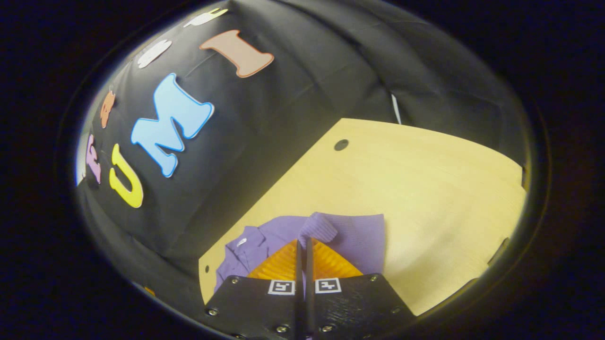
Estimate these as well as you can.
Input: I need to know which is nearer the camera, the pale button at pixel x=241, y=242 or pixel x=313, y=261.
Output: That would be pixel x=313, y=261.
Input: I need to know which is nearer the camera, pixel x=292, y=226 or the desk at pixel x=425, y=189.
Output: That would be the desk at pixel x=425, y=189.
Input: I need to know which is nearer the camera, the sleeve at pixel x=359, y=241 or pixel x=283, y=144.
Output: That would be the sleeve at pixel x=359, y=241.
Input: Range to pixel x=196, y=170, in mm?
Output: Maybe 440 millimeters.
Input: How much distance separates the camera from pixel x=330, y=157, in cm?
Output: Somewhere near 44.9 centimeters.
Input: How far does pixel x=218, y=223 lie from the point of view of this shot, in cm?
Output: That's 55.1 centimeters.
